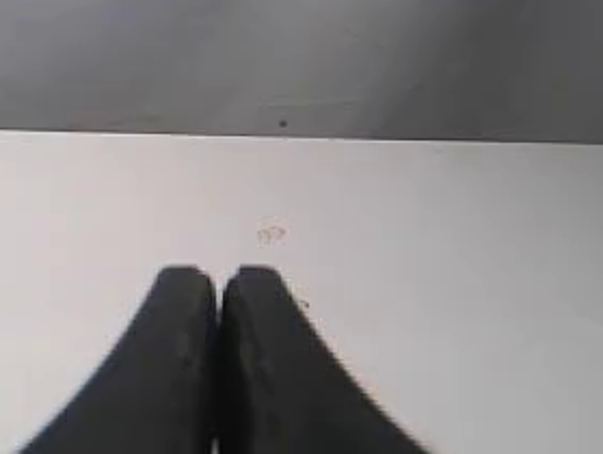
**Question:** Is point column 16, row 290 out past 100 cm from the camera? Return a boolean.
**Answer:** False

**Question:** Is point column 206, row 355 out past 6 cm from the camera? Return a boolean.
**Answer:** True

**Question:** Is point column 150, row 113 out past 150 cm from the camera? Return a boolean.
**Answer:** False

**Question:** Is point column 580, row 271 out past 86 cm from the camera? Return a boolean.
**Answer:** False

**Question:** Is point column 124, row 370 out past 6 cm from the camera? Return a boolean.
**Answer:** True

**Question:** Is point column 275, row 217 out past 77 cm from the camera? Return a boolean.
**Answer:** False

